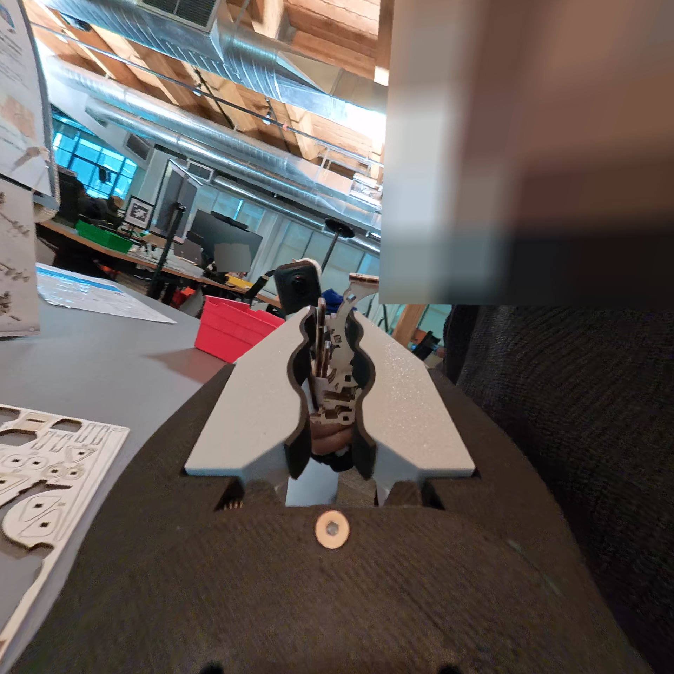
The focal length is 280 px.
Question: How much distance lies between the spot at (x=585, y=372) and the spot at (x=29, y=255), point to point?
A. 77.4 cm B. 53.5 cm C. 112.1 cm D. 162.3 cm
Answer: B. 53.5 cm

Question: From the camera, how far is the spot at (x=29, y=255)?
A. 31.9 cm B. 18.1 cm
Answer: A. 31.9 cm

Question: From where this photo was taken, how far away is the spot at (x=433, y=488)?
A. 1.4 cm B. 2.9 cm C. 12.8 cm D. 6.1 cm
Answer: D. 6.1 cm

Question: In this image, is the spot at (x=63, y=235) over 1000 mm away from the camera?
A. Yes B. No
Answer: A. Yes

